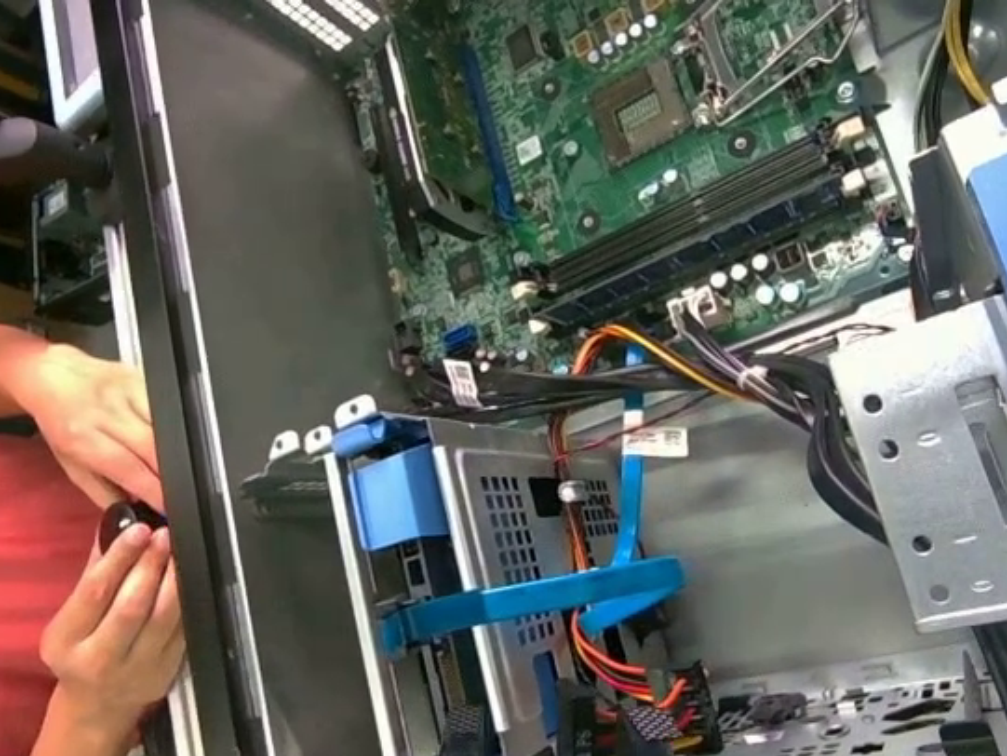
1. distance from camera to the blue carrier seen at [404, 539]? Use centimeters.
22.6 centimeters.
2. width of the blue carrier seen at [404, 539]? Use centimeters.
2.7 centimeters.
